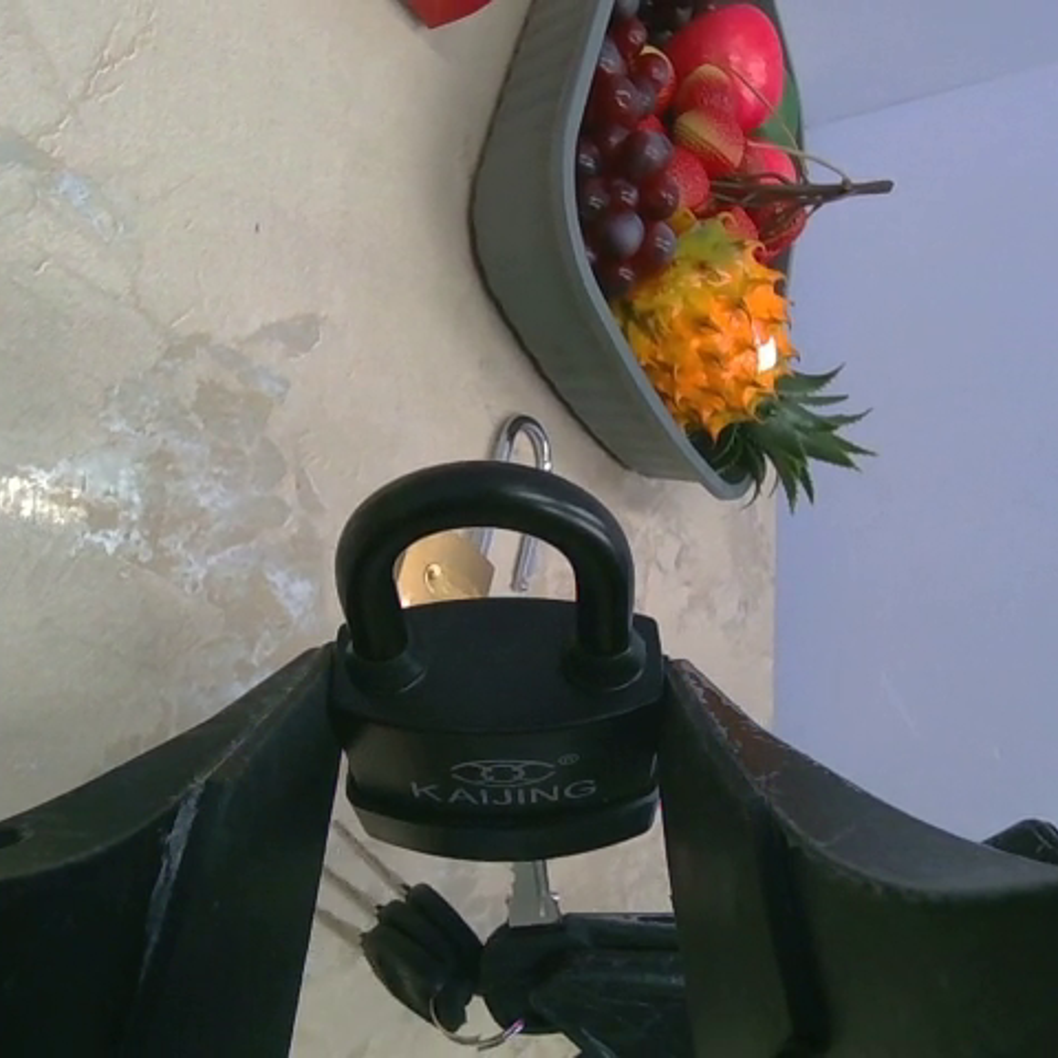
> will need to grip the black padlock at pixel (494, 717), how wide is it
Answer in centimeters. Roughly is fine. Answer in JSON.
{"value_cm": 5}
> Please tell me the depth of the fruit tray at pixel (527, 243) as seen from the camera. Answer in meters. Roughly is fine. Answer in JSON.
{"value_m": 0.35}
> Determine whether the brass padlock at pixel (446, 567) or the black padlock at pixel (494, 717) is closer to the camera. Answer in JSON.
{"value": "black padlock"}
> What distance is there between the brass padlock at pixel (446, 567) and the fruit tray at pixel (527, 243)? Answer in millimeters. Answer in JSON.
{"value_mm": 137}
